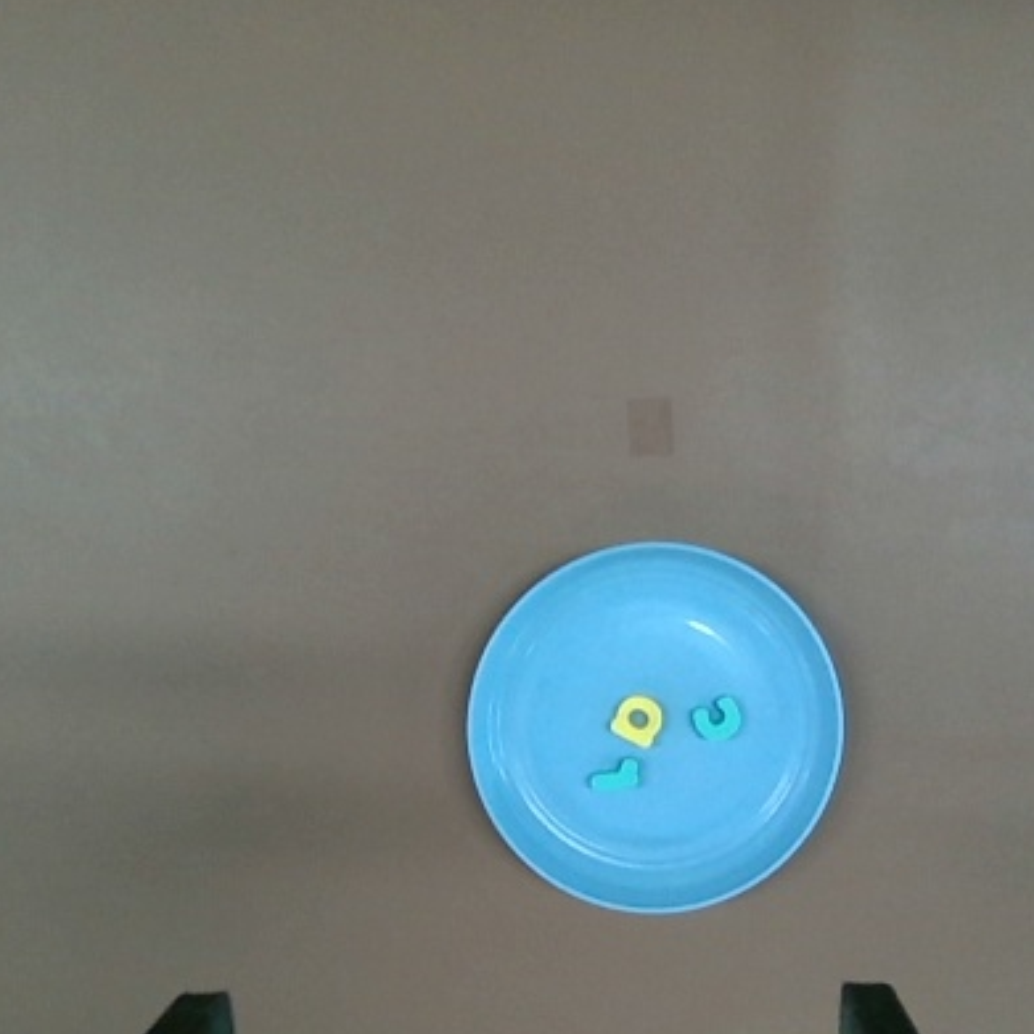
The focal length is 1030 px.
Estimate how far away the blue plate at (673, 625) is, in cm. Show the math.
Actual size ≈ 19.7 cm
Edges: (469, 727), (842, 727)
Apparent size = 842 - 469 = 373 px
Distance = focal length × actual size / apparent size = 1030 × 19.7 / 373 = 54.4 cm
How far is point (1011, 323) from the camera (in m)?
0.542
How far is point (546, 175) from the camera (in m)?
0.534
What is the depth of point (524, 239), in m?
0.538
